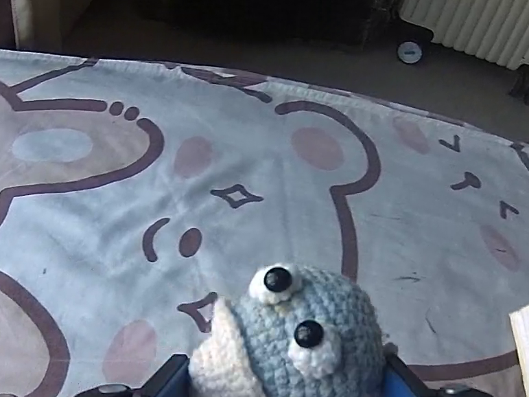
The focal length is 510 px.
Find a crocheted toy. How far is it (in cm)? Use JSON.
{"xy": [291, 354], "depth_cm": 12.0}
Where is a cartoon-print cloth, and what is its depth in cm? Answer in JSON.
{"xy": [51, 231], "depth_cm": 31.7}
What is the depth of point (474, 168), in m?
0.461
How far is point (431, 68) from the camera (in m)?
0.949
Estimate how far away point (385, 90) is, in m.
0.847
